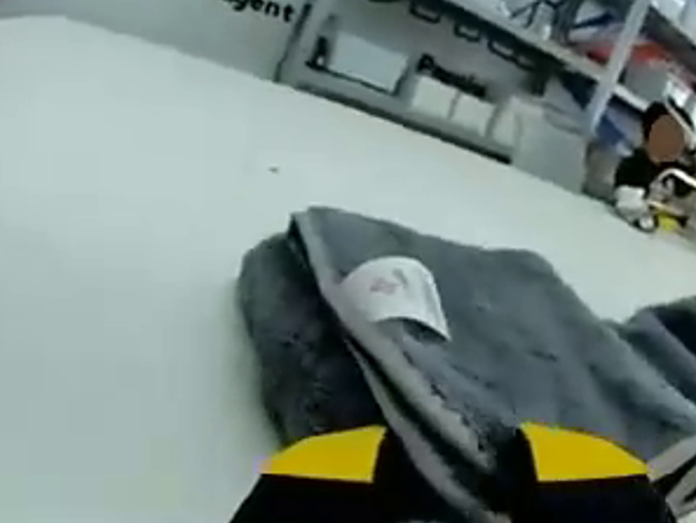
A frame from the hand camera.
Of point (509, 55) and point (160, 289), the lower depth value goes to point (160, 289).
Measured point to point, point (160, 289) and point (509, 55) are 297 centimeters apart.
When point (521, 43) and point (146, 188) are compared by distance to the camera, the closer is point (146, 188).
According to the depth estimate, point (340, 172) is 49 centimeters from the camera.
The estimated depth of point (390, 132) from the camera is 88 centimeters.
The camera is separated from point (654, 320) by 31 centimeters.
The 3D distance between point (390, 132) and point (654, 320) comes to 65 centimeters.
